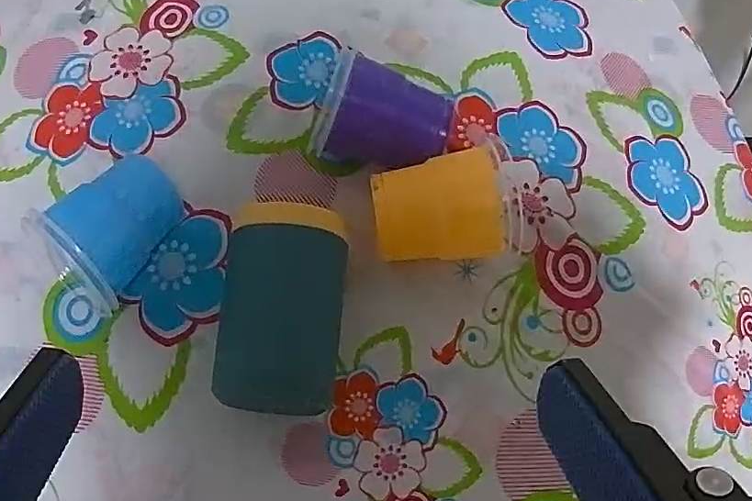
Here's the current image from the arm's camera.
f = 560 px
[request] Could you tell me the width of the yellow cup near (441, 205), in inches? Answer in JSON.
[reply] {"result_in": 2.9}
[request] Confirm or deny: the purple cup near (380, 119) is wider than 1 inch. Answer in JSON.
[reply] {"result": true}
[request] Based on this photo, what's the distance between the yellow cup near (441, 205) and the purple cup near (380, 119), in inches? Answer in JSON.
[reply] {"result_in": 2.6}
[request] What's the range from the camera to the blue cup near (105, 231), in inches? Answer in JSON.
[reply] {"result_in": 11.8}
